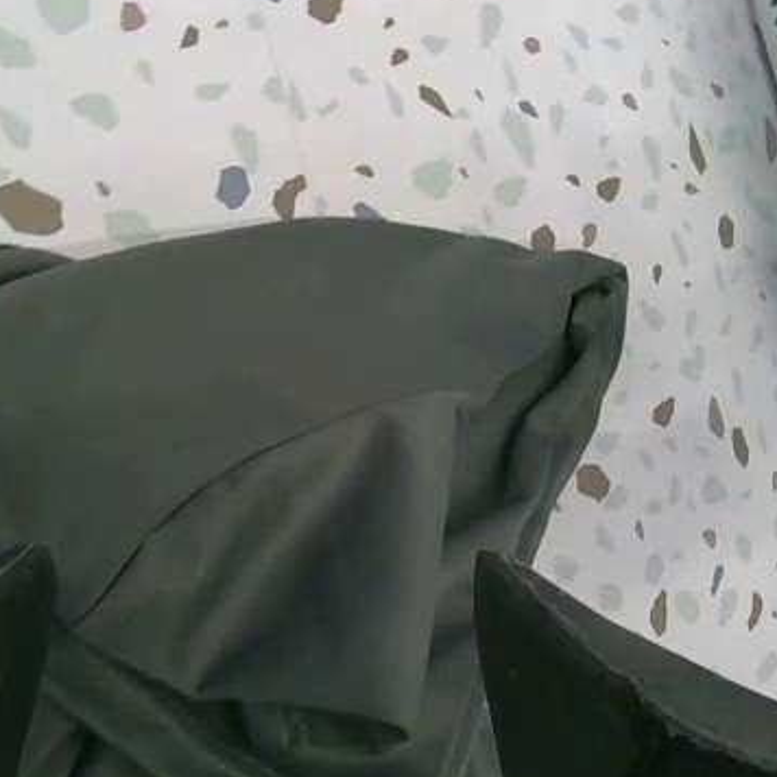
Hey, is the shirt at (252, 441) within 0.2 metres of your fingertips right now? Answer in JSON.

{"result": true}

